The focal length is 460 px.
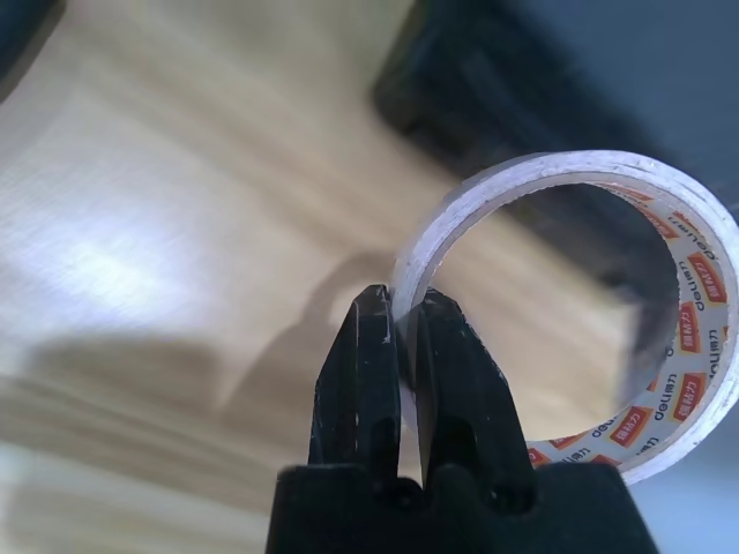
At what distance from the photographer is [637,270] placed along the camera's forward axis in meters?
0.237

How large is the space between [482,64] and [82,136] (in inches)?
6.03

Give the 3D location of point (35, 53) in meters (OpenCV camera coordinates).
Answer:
(-0.100, -0.066, 0.140)

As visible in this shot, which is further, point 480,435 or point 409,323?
point 409,323

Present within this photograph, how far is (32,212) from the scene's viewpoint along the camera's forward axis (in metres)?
0.133

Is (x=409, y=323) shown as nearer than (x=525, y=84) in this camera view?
Yes

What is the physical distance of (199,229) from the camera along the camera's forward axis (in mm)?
156

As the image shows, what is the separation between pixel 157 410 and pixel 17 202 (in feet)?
0.239

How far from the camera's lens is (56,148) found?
0.139 meters

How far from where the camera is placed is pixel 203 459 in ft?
0.474

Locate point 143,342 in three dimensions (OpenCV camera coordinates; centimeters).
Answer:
(-6.8, 2.2, 14.2)

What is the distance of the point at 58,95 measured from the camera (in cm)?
14.2

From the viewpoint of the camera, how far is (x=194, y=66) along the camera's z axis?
16.4cm

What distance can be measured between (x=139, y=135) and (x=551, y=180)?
128 mm

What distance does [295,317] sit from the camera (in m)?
0.167

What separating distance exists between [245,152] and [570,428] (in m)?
0.200

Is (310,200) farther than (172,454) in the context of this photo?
Yes

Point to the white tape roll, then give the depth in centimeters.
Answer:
(602, 300), 25.9 centimeters
